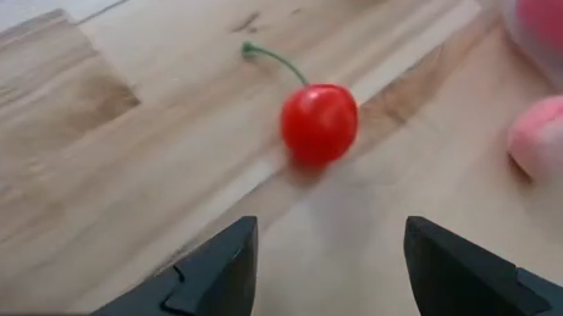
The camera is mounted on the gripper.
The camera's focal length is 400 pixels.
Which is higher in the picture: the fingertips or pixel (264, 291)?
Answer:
The fingertips
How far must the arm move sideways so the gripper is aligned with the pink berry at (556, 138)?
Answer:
Right by 77 mm
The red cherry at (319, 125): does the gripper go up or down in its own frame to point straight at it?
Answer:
Up
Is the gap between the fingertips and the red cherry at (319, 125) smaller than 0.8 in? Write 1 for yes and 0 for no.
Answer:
0
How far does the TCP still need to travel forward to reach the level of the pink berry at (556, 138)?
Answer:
35 mm
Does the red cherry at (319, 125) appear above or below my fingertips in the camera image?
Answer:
Above
